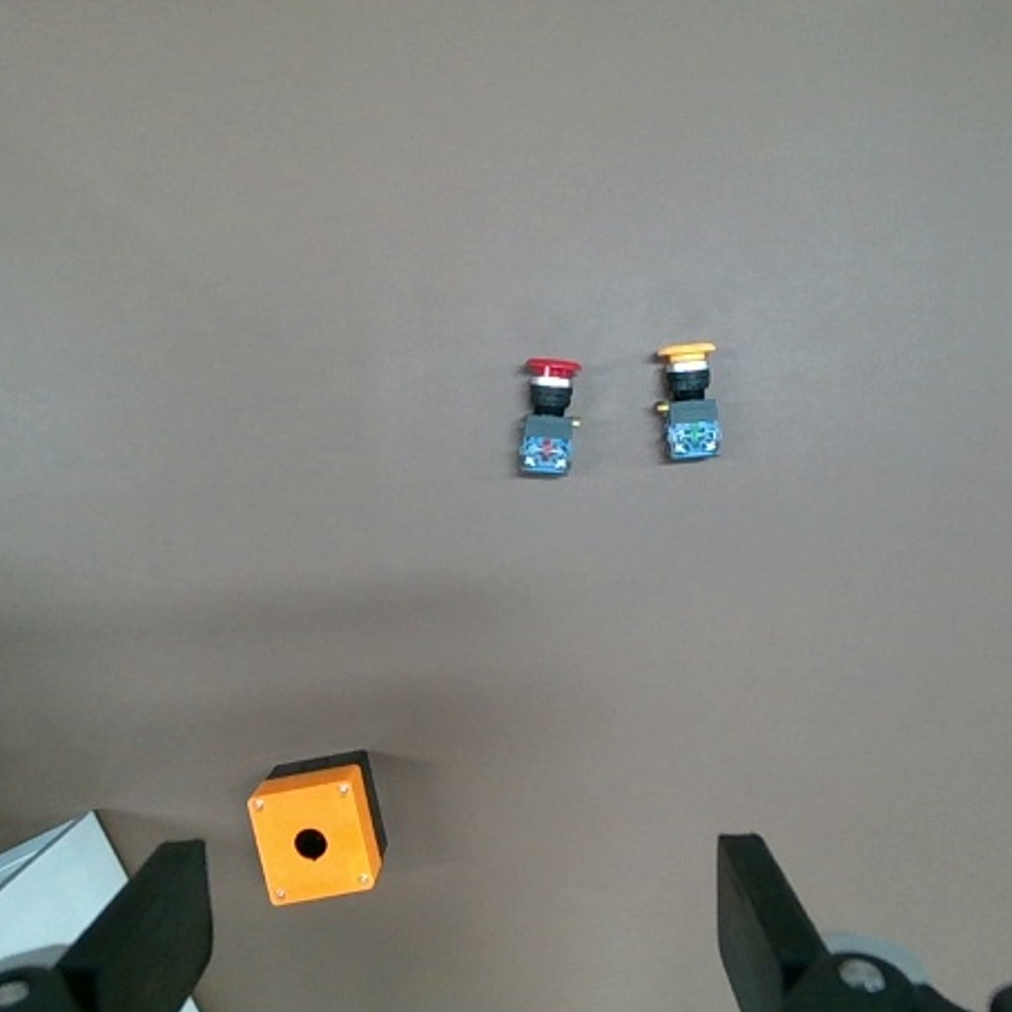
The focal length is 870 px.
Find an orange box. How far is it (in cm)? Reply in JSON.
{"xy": [315, 812], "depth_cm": 57.2}
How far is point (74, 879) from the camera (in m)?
0.586
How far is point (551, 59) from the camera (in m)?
0.580
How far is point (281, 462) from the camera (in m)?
0.613
